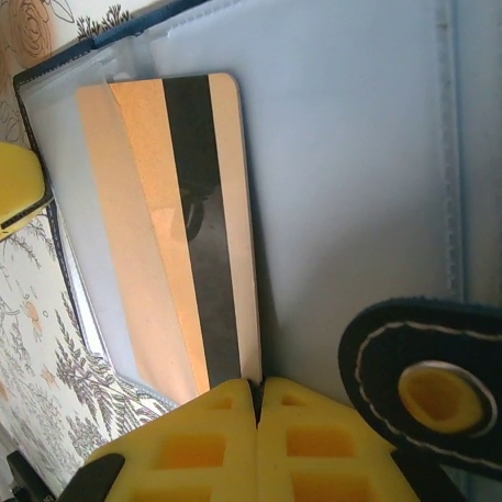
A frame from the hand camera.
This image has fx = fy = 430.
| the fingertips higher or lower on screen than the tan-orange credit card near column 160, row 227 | lower |
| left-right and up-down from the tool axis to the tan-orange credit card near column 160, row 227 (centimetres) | 2.2 to the left, then 3.2 up |
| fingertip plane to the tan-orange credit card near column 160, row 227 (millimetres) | 21 |
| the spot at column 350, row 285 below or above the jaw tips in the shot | above |
